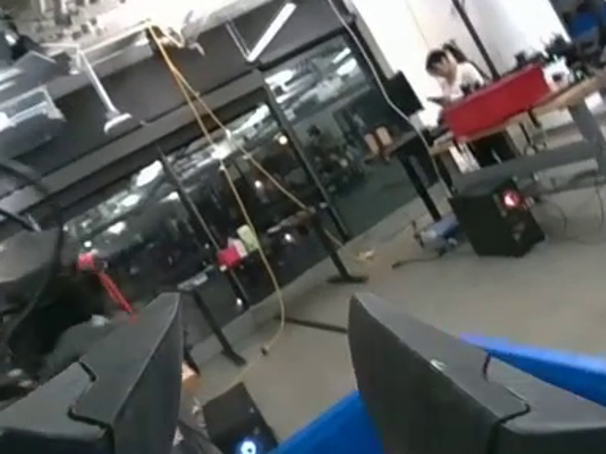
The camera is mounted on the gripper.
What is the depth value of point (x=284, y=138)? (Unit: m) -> 5.38
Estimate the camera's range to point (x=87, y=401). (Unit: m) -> 0.06
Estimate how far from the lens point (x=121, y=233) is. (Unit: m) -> 4.87
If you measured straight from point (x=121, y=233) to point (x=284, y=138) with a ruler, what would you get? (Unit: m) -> 1.92
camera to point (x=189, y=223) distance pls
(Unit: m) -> 5.06
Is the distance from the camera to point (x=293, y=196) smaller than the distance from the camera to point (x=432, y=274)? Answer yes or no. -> No.
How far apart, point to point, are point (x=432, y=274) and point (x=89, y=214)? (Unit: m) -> 3.16
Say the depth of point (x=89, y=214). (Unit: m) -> 4.80
